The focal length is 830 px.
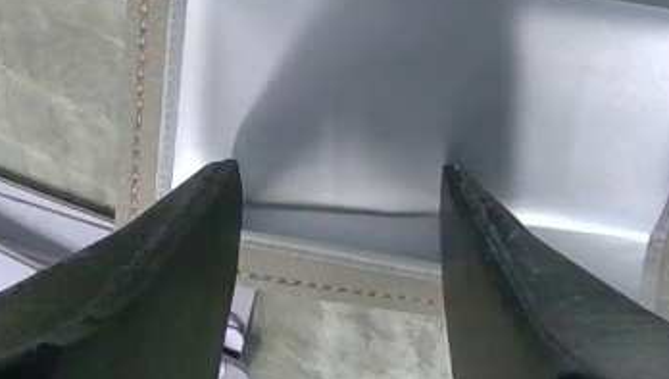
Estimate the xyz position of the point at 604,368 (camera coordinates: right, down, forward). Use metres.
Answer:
(0.021, 0.014, 0.067)

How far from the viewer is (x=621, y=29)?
0.131 meters

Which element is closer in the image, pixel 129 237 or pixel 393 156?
pixel 129 237

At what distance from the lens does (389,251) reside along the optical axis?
162 millimetres

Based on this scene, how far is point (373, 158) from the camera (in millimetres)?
151

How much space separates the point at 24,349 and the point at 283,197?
0.294 feet

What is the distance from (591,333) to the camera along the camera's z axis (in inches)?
3.06

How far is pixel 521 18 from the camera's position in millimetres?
132

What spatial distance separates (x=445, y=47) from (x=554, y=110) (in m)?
0.022

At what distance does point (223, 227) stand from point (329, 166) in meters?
0.033

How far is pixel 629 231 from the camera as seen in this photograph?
0.154m

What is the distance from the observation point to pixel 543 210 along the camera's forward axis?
0.153 m

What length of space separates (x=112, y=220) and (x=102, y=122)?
23mm

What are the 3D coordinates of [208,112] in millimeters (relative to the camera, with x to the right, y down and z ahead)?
(-23, -14, 153)

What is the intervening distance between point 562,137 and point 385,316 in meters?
0.058

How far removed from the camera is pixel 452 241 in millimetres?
123

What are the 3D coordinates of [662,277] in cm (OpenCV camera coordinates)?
(6.4, 1.7, 16.1)

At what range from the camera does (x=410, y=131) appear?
147 millimetres

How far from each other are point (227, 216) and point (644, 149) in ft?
0.240
